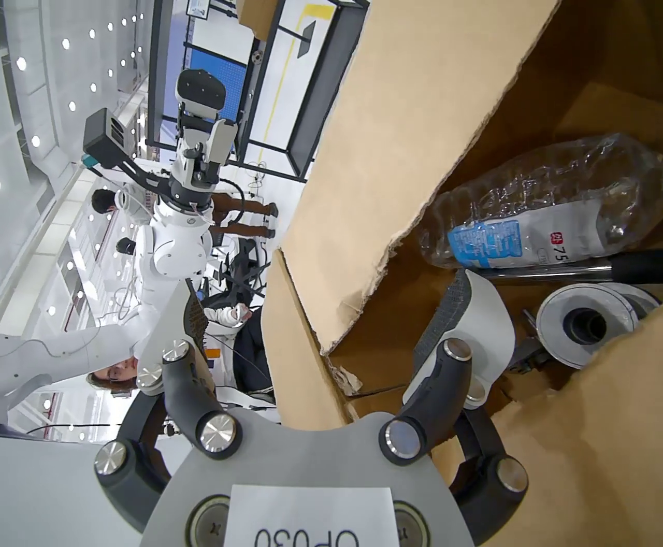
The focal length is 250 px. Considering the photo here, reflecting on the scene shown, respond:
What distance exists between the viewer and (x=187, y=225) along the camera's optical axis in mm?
349

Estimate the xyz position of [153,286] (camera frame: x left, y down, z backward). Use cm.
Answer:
(27.2, 2.9, -42.3)

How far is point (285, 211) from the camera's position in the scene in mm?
2525

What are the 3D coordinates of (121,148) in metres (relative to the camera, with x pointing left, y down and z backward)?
(0.211, -0.134, -0.267)

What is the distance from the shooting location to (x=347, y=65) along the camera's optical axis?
1.007 meters

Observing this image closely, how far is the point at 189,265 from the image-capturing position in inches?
15.87

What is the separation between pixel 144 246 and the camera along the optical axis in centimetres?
37.8

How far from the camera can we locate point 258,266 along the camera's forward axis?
2.798 meters

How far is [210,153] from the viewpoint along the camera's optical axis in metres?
0.262

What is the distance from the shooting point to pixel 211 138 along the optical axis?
0.832 ft

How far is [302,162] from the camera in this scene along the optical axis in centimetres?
132.5

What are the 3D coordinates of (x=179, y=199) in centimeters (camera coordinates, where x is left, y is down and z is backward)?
(17.4, -9.1, -32.3)
